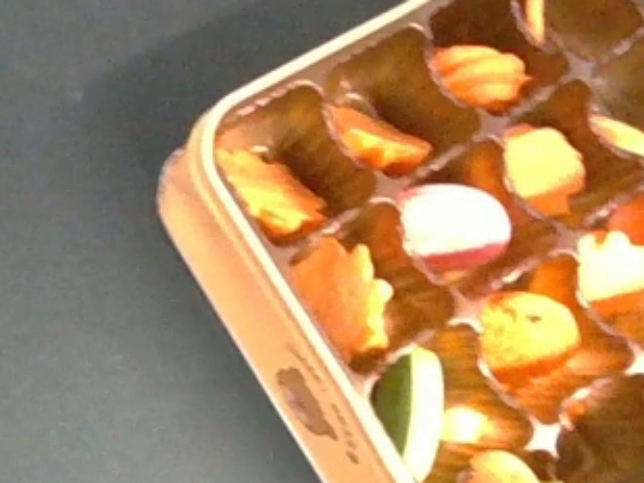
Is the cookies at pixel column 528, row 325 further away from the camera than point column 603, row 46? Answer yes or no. no
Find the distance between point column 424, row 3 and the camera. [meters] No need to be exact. 0.30
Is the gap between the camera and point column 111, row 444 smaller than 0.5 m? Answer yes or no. yes
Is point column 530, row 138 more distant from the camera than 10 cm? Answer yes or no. yes
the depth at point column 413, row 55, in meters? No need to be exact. 0.30
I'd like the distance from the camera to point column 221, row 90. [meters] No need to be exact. 0.32
